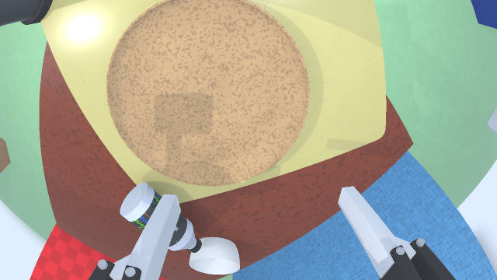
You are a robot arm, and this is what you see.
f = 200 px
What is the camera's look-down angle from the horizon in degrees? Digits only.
58

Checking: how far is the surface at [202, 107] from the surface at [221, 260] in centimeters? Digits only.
37.9

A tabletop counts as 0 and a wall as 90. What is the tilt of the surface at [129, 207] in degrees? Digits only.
90

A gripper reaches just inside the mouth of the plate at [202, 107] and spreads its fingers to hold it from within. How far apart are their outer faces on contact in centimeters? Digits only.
22.3

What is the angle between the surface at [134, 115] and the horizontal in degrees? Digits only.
20

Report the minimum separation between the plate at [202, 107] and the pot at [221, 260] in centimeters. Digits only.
17.2

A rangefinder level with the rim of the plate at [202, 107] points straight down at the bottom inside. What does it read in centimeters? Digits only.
1.6

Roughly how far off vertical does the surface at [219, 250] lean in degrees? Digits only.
4

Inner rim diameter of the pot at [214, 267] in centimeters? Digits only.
10.6

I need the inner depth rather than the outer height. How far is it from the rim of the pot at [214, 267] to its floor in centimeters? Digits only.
4.7

